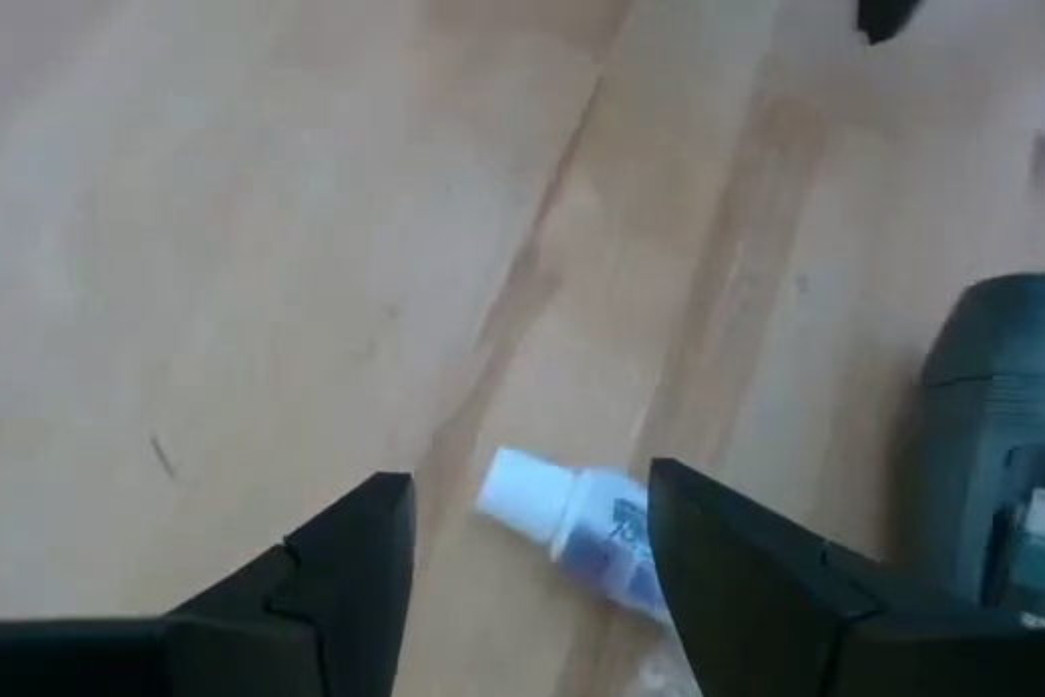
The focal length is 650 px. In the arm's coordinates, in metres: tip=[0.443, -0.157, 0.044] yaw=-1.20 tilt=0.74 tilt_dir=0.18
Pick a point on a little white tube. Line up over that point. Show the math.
Little white tube: at (579, 533)
Going straight down, the gripper lands at: (483, 519)
Gap right in the image ≈ 0.019 m
Gap up in the image ≈ -0.004 m
Image right, in the arm's axes = (cos(yaw), sin(yaw)) = (cos(-1.20), sin(-1.20)) = (0.362, -0.932)
Image up, in the arm's axes = (-sin(yaw), cos(yaw)) = (0.932, 0.362)
Move = gap right · image right + gap up · image up = 0.019 · (0.362, -0.932) + (-0.004) · (0.932, 0.362) = (0.003, -0.019) m
Target = tip + move = (0.443, -0.157) + (0.003, -0.019) = (0.446, -0.176) m
Length of the move = √(0.003² + (-0.019)²) = 0.019 m
Already lined up (within 0.02 m)? 0.019 < 0.02, so yes
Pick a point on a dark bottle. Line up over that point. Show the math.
Dark bottle: at (1021, 473)
Going straight down, the gripper lands at: (483, 519)
Gap right in the image ≈ 0.105 m
Gap up in the image ≈ 0.006 m
Image right, in the arm's axes = (cos(yaw), sin(yaw)) = (cos(-1.20), sin(-1.20)) = (0.362, -0.932)
Image up, in the arm's axes = (-sin(yaw), cos(yaw)) = (0.932, 0.362)
Move = gap right · image right + gap up · image up = 0.105 · (0.362, -0.932) + 0.006 · (0.932, 0.362) = (0.044, -0.096) m
Target = tip + move = (0.443, -0.157) + (0.044, -0.096) = (0.487, -0.253) m
Length of the move = √(0.044² + (-0.096)²) = 0.106 m
Already lined up (within 0.02 m)? 0.106 ≥ 0.02, so no
